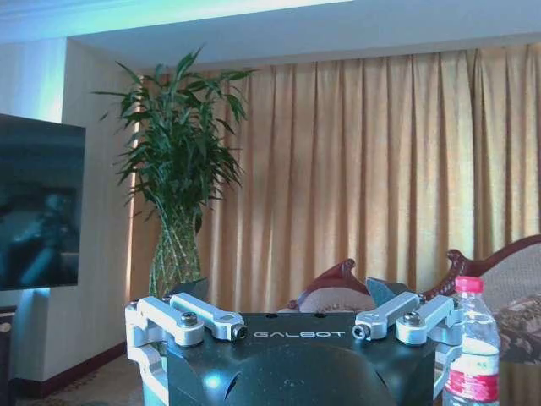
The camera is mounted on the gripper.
estimated 3D distance, the bottle located at <469, 350> to point <248, 90> = 259cm
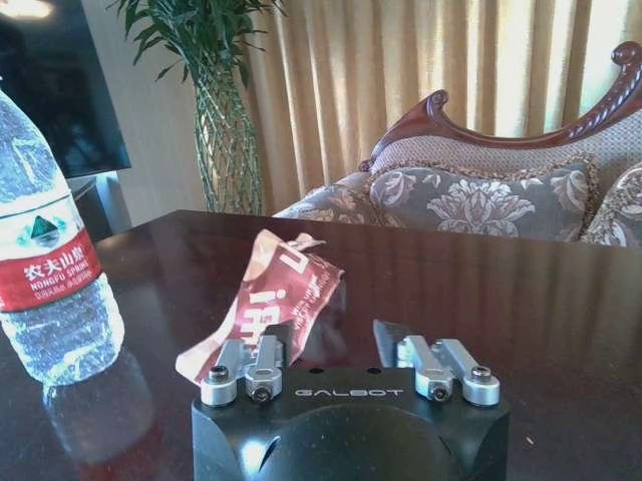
estimated 3D distance, the bottle located at <50, 272> to point <174, 432> = 12cm
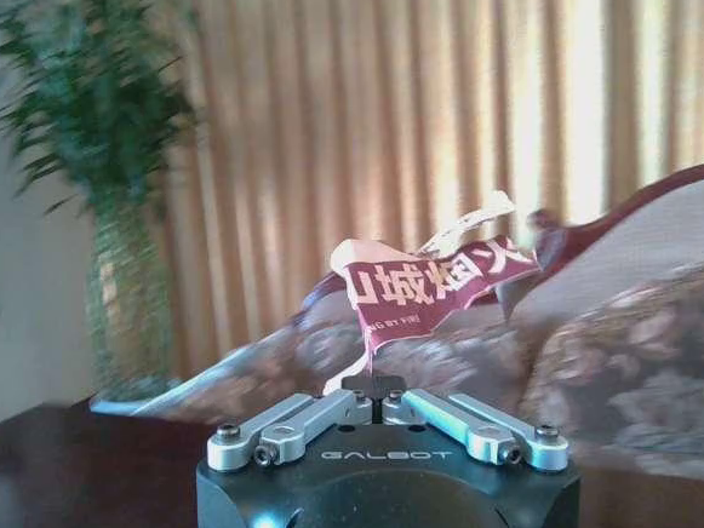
estimated 3D distance, point <297, 10> to point <284, 298> = 138cm
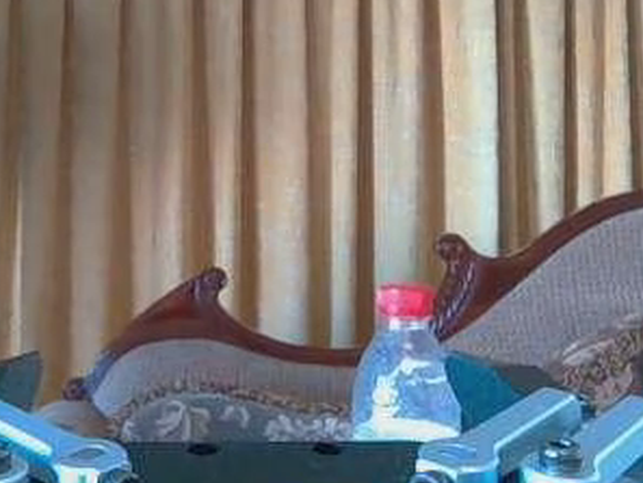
estimated 3D distance, point <455, 332> to point <622, 222> = 46cm
